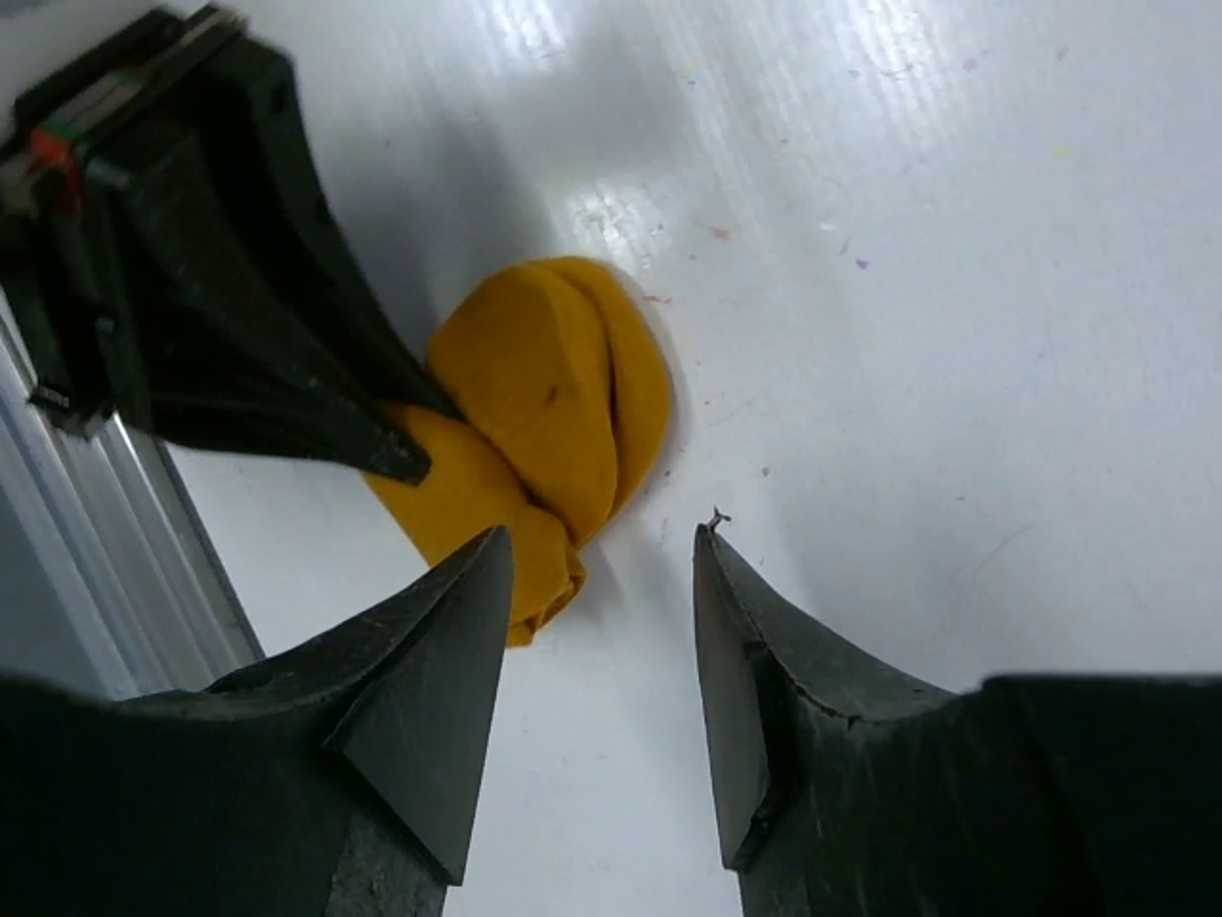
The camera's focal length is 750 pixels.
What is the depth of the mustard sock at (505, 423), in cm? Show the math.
Real span ≈ 7.3 cm
Endpoints: (439, 383), (627, 499)
Span in the image = √((627 − 439)² + (499 − 383)²) = 221 px
Distance from the camera = focal length × real span ÷ span in the image = 750 × 7.3 ÷ 221 = 24.8 cm
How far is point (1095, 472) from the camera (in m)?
0.204
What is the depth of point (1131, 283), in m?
0.191
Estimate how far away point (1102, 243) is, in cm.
19.1
